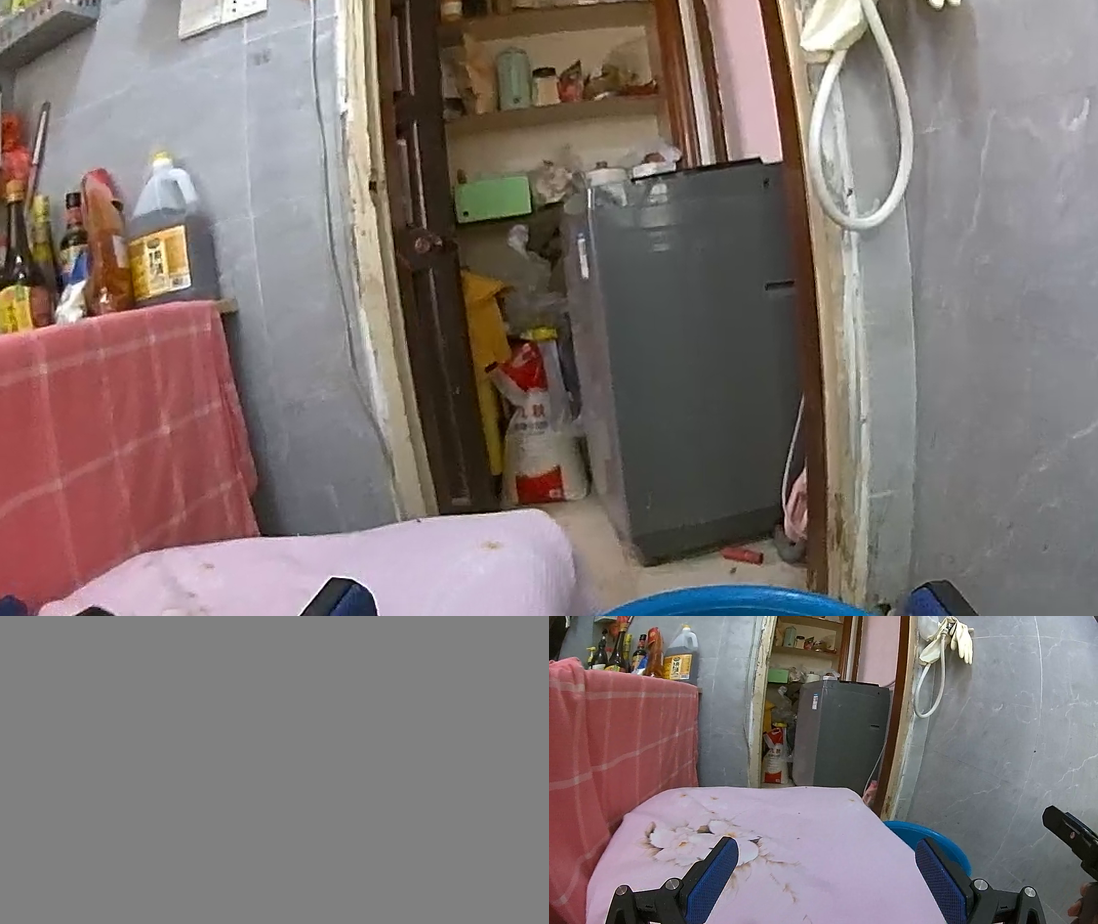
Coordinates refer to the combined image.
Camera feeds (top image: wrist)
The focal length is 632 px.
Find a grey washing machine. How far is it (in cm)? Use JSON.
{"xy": [701, 343], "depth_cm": 131.9}
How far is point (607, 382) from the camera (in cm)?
133.1
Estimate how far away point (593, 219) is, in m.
1.222
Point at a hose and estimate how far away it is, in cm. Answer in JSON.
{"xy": [902, 97], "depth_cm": 75.8}
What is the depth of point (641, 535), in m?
1.395
